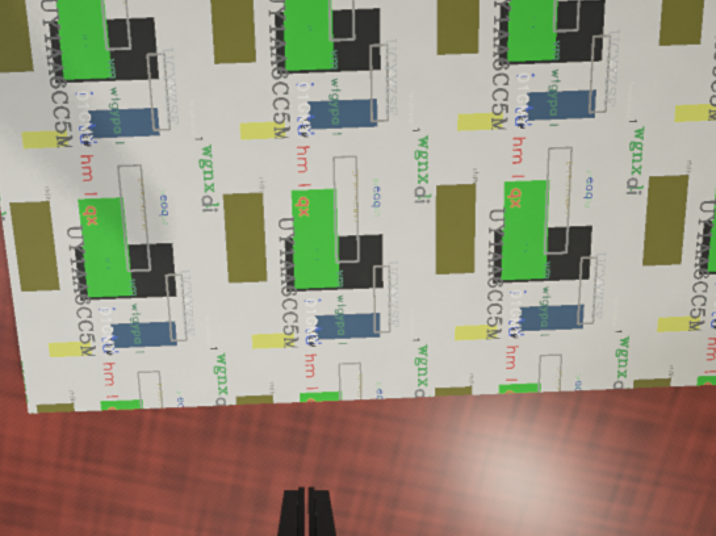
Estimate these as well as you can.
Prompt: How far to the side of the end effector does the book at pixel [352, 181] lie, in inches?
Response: right by 0.5 in

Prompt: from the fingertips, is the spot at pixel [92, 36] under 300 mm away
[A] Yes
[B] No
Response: A

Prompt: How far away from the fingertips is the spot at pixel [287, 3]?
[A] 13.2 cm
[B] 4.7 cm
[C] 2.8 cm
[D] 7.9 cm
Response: A

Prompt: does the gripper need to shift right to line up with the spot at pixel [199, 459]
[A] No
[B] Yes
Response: A

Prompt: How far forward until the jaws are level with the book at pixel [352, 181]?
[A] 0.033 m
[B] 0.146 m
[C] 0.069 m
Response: C

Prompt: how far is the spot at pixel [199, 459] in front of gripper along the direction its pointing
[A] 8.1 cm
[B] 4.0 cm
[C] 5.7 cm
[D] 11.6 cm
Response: A

